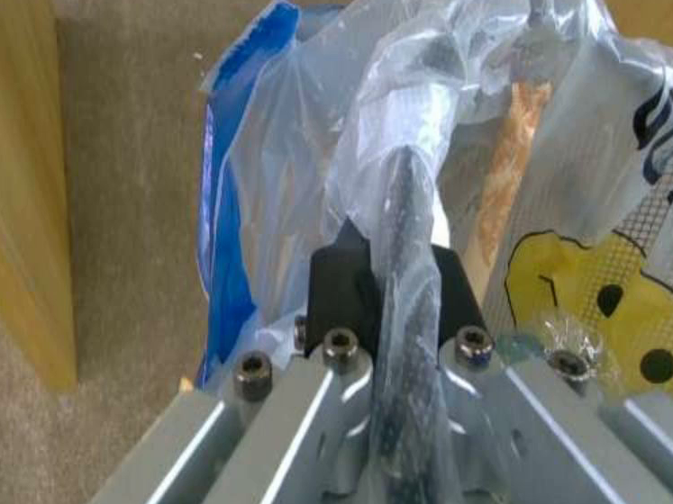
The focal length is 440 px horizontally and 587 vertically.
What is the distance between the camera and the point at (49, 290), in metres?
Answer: 0.357 metres
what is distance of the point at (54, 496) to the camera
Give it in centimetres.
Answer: 40.5 centimetres
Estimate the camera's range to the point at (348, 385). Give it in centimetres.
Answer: 9.1 centimetres
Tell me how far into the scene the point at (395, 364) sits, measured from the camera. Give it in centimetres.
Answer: 9.5 centimetres
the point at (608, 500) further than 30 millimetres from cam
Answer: yes
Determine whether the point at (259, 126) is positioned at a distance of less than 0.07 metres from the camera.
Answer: no
